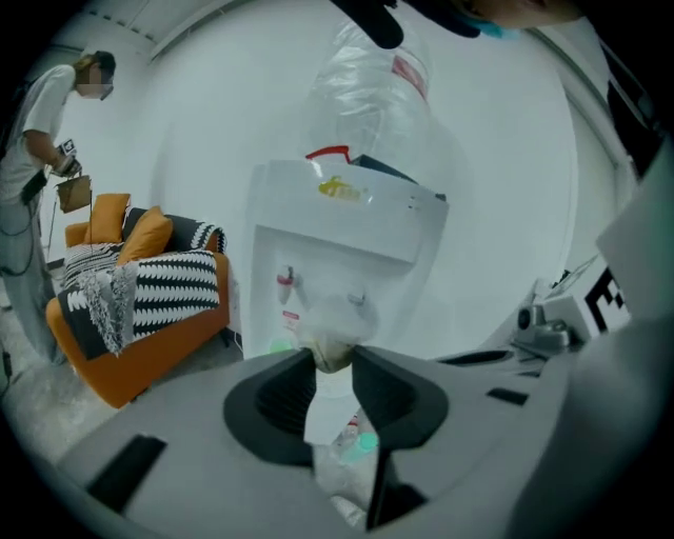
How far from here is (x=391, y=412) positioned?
0.062 m

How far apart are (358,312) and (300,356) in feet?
0.608

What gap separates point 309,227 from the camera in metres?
0.209

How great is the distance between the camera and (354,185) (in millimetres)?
187

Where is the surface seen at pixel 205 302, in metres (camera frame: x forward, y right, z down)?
(0.469, -0.470, 0.117)

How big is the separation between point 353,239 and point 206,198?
30.95 inches

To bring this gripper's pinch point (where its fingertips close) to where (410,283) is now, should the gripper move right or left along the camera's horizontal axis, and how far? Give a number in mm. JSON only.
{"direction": "right", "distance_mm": 97}

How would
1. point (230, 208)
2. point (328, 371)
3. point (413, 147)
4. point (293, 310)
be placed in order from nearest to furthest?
point (328, 371) → point (293, 310) → point (413, 147) → point (230, 208)

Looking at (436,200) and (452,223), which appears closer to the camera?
(436,200)

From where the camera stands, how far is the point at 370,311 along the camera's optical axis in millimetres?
264

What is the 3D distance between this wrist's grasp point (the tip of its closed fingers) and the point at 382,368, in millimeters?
41

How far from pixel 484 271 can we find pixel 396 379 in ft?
2.104

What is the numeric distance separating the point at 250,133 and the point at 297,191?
609mm

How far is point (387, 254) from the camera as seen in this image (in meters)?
0.204

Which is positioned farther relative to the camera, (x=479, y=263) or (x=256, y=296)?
(x=479, y=263)

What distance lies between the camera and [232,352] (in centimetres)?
73.4

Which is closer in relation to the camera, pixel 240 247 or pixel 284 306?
pixel 284 306

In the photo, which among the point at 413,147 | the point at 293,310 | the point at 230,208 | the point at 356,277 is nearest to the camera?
the point at 356,277

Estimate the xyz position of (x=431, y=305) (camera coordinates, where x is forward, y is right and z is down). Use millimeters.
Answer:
(517, 338, 129)

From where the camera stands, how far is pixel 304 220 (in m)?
0.207

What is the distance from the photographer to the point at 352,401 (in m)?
0.288

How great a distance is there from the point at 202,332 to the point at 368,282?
736mm

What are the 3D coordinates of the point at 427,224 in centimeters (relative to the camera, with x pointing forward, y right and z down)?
(18.7, 11.7, -5.9)

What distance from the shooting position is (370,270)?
24.4cm

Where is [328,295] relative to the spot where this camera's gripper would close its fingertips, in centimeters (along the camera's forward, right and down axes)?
(15.8, -2.4, -1.0)

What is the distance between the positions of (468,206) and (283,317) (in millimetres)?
626

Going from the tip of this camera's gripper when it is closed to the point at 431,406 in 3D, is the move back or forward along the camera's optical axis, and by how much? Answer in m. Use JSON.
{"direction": "back", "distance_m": 0.070}
